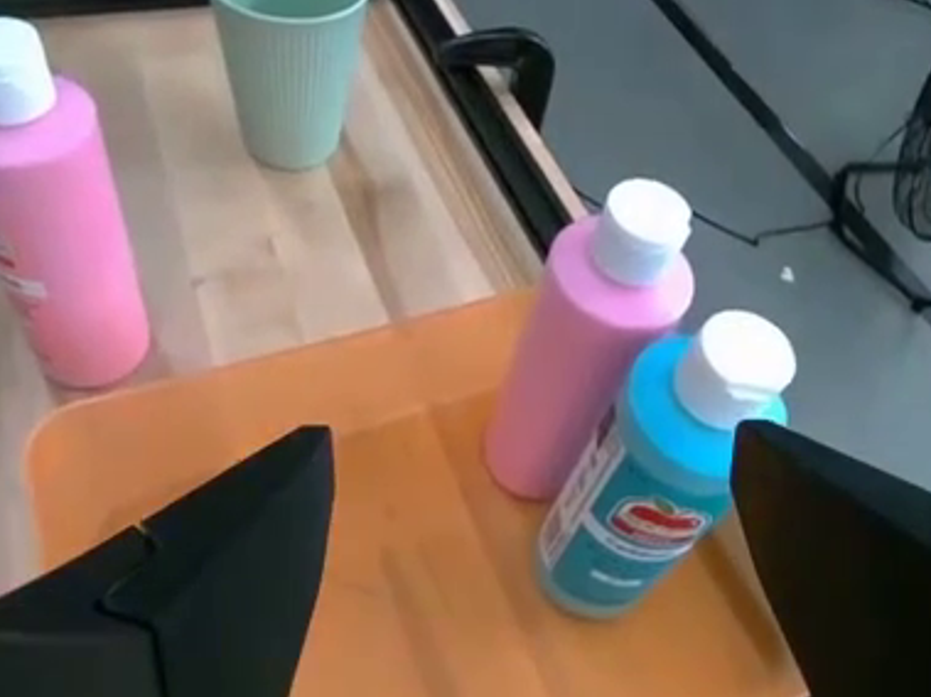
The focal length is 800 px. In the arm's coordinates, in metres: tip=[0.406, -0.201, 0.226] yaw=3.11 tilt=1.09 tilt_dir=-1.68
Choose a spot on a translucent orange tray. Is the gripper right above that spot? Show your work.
Translucent orange tray: pixel (448, 668)
Where the gripper would land: below the image
Offset right in the image ≈ 0.014 m
Offset up in the image ≈ 0.042 m
Image right, in the arm's axes = (cos(yaw), sin(yaw)) = (cos(3.11), sin(3.11)) = (-1.000, 0.032)
Image up, in the arm's axes = (-sin(yaw), cos(yaw)) = (-0.032, -1.000)
Move = offset right · image right + offset up · image up = 0.014 · (-1.000, 0.032) + 0.042 · (-0.032, -1.000) = (-0.015, -0.042) m
Target = tip + move = (0.406, -0.201) + (-0.015, -0.042) = (0.391, -0.243) m
Length of the move = √((-0.015)² + (-0.042)²) = 0.045 m
Lined up (within 0.02 m)? 0.045 ≥ 0.02, so no
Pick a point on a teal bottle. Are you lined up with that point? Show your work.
Teal bottle: pixel (644, 496)
Where the gripper would land: below the image
Offset right in the image ≈ 0.060 m
Offset up in the image ≈ 0.061 m
Image right, in the arm's axes = (cos(yaw), sin(yaw)) = (cos(3.11), sin(3.11)) = (-1.000, 0.032)
Image up, in the arm's axes = (-sin(yaw), cos(yaw)) = (-0.032, -1.000)
Move = offset right · image right + offset up · image up = 0.060 · (-1.000, 0.032) + 0.061 · (-0.032, -1.000) = (-0.062, -0.059) m
Target = tip + move = (0.406, -0.201) + (-0.062, -0.059) = (0.344, -0.260) m
Length of the move = √((-0.062)² + (-0.059)²) = 0.086 m
Lined up (within 0.02 m)? 0.086 ≥ 0.02, so no
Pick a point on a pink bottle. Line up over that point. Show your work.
Pink bottle: pixel (18, 131)
Where the gripper would land: below the image
Offset right in the image ≈ -0.146 m
Offset up in the image ≈ 0.153 m
Image right, in the arm's axes = (cos(yaw), sin(yaw)) = (cos(3.11), sin(3.11)) = (-1.000, 0.032)
Image up, in the arm's axes = (-sin(yaw), cos(yaw)) = (-0.032, -1.000)
Move = offset right · image right + offset up · image up = -0.146 · (-1.000, 0.032) + 0.153 · (-0.032, -1.000) = (0.141, -0.158) m
Target = tip + move = (0.406, -0.201) + (0.141, -0.158) = (0.547, -0.359) m
Length of the move = √(0.141² + (-0.158)²) = 0.212 m
Lined up before moving (within 0.02 m)? 0.212 ≥ 0.02, so no
